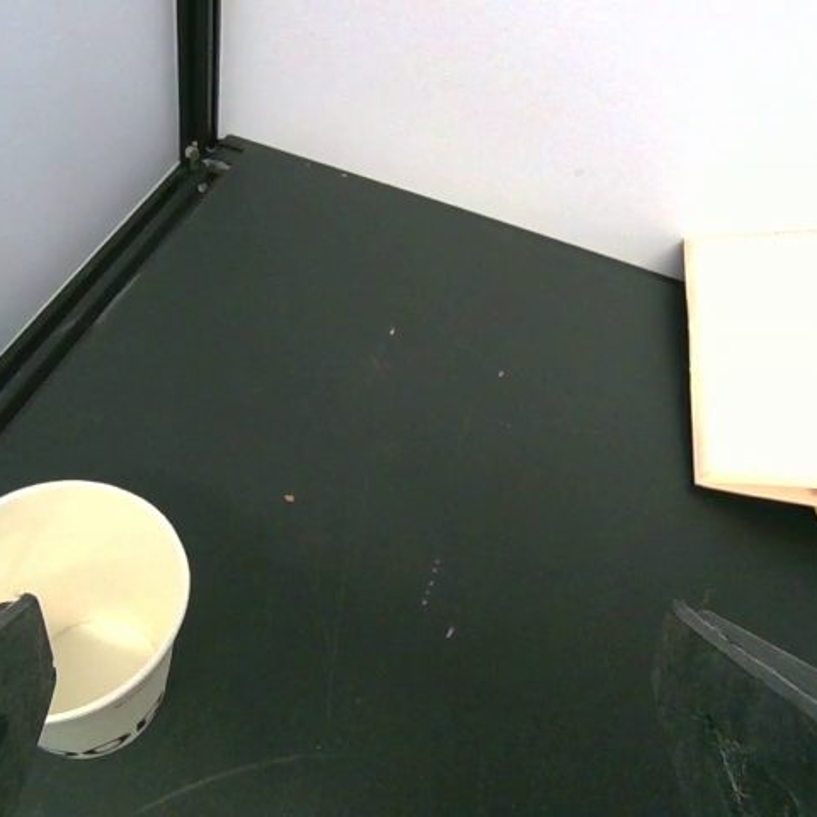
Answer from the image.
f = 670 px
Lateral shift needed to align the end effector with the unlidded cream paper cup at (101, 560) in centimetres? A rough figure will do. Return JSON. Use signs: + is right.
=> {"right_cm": -11}
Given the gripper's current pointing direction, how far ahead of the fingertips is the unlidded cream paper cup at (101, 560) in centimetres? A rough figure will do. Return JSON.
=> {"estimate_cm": 15}
